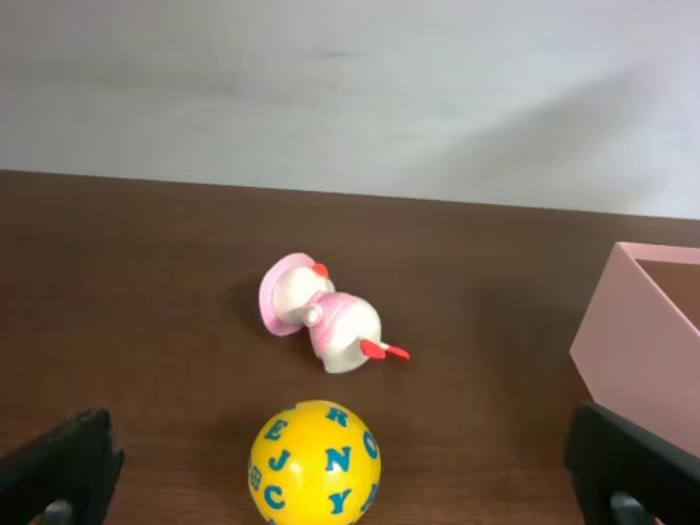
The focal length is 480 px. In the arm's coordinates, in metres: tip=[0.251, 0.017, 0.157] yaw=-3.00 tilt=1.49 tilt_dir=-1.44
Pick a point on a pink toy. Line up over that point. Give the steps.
Pink toy: pixel (302, 301)
Going straight down, the gripper lands: below the image
Offset right in the image ≈ -0.022 m
Offset up in the image ≈ 0.221 m
Image right, in the arm's axes = (cos(yaw), sin(yaw)) = (cos(-3.00), sin(-3.00)) = (-0.990, -0.141)
Image up, in the arm's axes = (-sin(yaw), cos(yaw)) = (0.141, -0.990)
Move = offset right × image right + offset up × image up = -0.022 × (-0.990, -0.141) + 0.221 × (0.141, -0.990) = (0.053, -0.216) m
New position = tip + move = (0.251, 0.017) + (0.053, -0.216) = (0.304, -0.199) m
Distance to move = √(0.053² + (-0.216)²) = 0.222 m
Lined up before the move (within 0.02 m)? 0.222 ≥ 0.02, so no
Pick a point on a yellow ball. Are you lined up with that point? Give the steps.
Yellow ball: pixel (314, 461)
Going straight down, the gripper lands: below the image
Offset right in the image ≈ -0.005 m
Offset up in the image ≈ 0.076 m
Image right, in the arm's axes = (cos(yaw), sin(yaw)) = (cos(-3.00), sin(-3.00)) = (-0.990, -0.141)
Image up, in the arm's axes = (-sin(yaw), cos(yaw)) = (0.141, -0.990)
Move = offset right × image right + offset up × image up = -0.005 × (-0.990, -0.141) + 0.076 × (0.141, -0.990) = (0.016, -0.075) m
New position = tip + move = (0.251, 0.017) + (0.016, -0.075) = (0.267, -0.058) m
Distance to move = √(0.016² + (-0.075)²) = 0.077 m
Lined up (within 0.02 m)? 0.077 ≥ 0.02, so no
